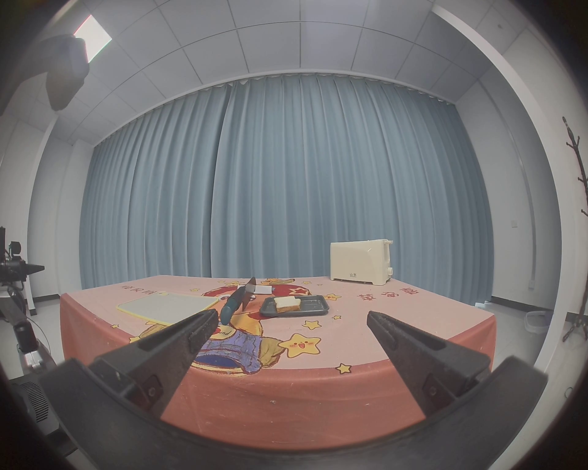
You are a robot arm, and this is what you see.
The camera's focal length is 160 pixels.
Q1. What's the camera's distance to the spot at (202, 135) in mm? No need to be exact. Reply in plain English.
A1. Close to 1342 mm.

Q2. Quick one: depth of the spot at (341, 346) in mm? No need to be exact. Reply in plain English.
A2. Somewhere near 207 mm.

Q3. Estimate the real-world distance between the spot at (383, 280) and the spot at (301, 154). I need it in mm. No need to be exact. Reply in plain English.
A3. It's about 1188 mm.

Q4. What's the as-the-crow-flies distance from the spot at (342, 101) to the spot at (306, 346) in mm? No need to be exact. Reply in plain English.
A4. Approximately 1959 mm.

Q5. Determine whether the spot at (301, 154) is located at a distance greater than 2000 mm from the camera.
A5. No

Q6. What's the depth of the spot at (383, 280) in this frame in mm? No need to be exact. Reply in plain English.
A6. 503 mm, roughly.

Q7. The spot at (435, 267) or the spot at (306, 346), which one's closer? Reply in plain English.
A7. Going with the spot at (306, 346).

Q8. distance from camera to the spot at (342, 101) in mm? No need to be exact. Reply in plain English.
A8. Approximately 1297 mm.

